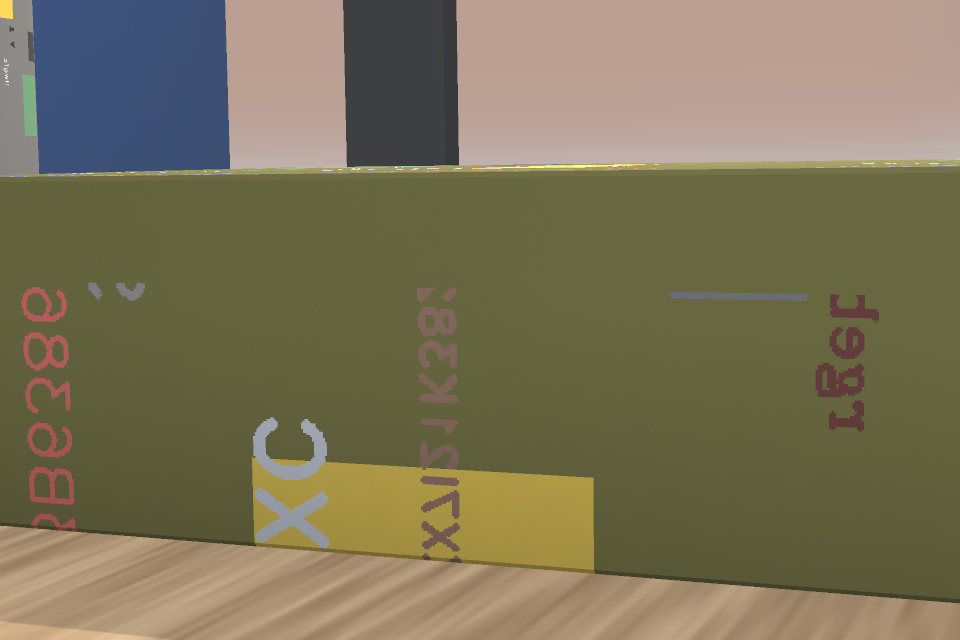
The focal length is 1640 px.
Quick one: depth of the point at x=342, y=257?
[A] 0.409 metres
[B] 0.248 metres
[B] 0.248 metres
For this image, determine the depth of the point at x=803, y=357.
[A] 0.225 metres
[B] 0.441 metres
[A] 0.225 metres
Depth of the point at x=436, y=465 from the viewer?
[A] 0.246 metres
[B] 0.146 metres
[A] 0.246 metres
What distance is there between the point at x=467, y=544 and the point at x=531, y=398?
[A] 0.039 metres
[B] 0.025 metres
[B] 0.025 metres
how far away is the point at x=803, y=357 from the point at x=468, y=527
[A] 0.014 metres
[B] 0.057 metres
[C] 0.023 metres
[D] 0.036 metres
[B] 0.057 metres
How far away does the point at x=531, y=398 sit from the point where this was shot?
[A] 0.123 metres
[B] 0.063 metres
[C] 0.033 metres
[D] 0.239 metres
[D] 0.239 metres
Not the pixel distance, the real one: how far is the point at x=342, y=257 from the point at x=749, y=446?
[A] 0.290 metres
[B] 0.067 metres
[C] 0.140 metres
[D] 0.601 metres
[B] 0.067 metres
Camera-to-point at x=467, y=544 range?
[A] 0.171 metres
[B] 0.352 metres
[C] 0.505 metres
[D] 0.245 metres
[D] 0.245 metres
